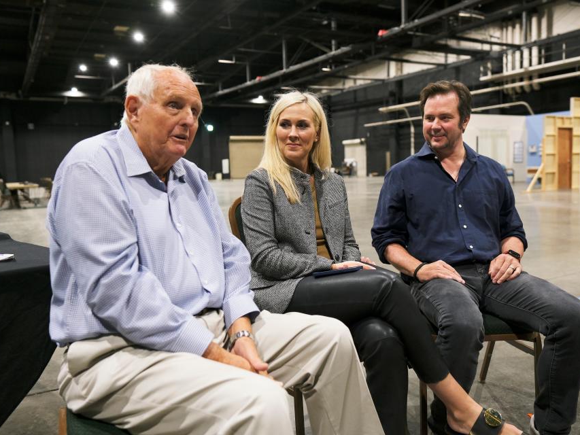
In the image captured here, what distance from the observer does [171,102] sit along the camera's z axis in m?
1.30

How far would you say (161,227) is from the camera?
1253 mm

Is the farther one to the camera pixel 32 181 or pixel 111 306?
pixel 32 181

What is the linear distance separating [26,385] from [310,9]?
11.1 m

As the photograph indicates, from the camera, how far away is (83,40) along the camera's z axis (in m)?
13.3

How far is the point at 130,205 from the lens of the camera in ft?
4.01

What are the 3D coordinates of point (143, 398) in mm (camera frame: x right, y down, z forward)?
(-327, 405, 1067)

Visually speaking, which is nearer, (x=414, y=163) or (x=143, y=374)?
(x=143, y=374)

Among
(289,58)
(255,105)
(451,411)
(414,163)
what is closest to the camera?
(451,411)

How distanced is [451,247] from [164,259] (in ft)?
3.84

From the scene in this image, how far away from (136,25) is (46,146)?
1207 cm

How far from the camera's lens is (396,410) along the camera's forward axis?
139cm

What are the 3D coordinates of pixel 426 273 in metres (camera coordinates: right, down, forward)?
(0.51, 0.21, 1.81)

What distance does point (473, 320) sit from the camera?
1.57 m

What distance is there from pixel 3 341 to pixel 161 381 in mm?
858

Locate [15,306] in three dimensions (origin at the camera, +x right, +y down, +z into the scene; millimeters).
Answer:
(-933, 301, 1618)

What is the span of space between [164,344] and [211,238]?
367 millimetres

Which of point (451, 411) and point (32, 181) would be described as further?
point (32, 181)

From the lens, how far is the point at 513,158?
14.8m

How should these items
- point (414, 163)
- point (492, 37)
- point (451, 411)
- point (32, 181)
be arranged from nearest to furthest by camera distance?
point (451, 411) → point (414, 163) → point (492, 37) → point (32, 181)

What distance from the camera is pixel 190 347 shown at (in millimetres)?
1159

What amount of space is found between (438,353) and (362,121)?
20872mm

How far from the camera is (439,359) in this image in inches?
57.7
